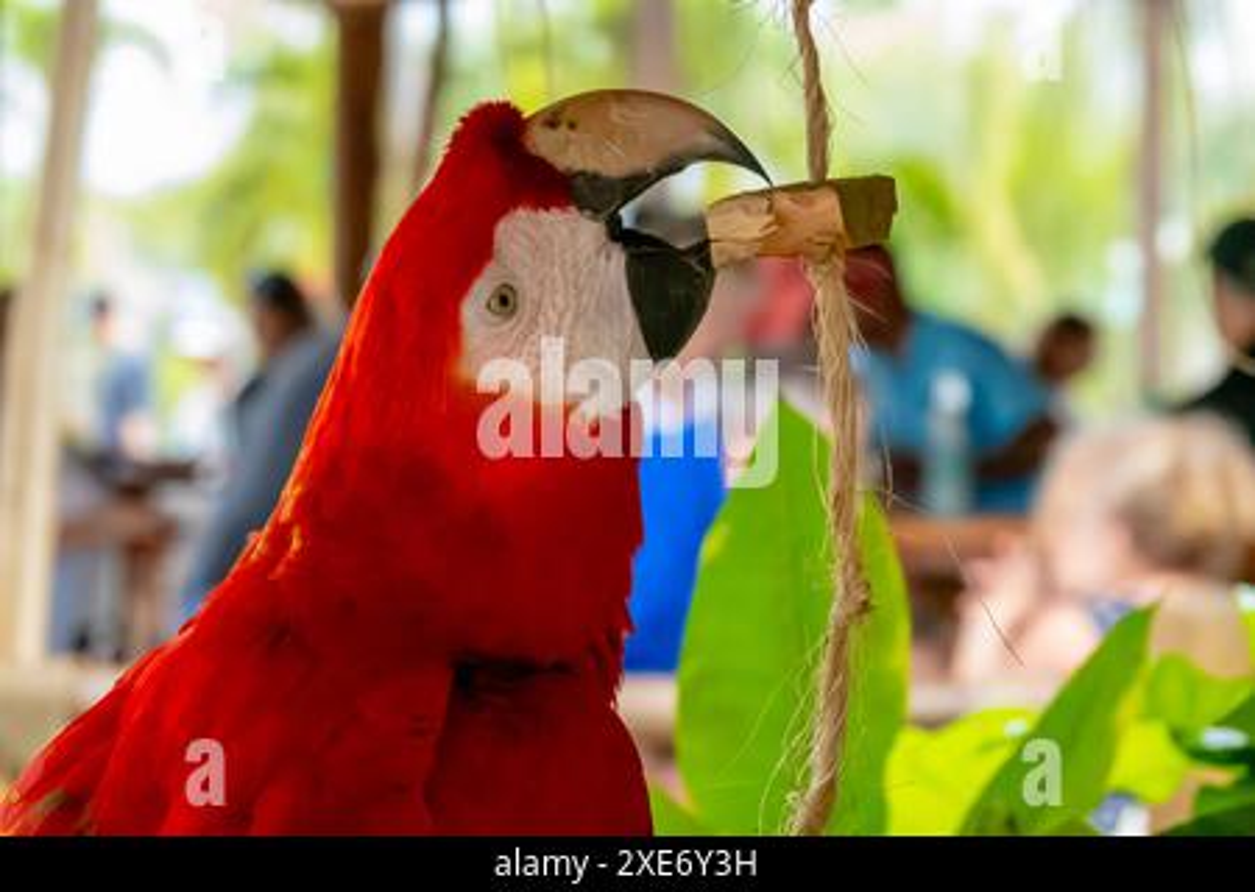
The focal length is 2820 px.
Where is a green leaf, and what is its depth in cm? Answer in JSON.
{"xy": [782, 650], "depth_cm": 114.8}
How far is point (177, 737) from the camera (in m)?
1.015
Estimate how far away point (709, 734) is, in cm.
116.2
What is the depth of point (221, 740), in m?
1.007
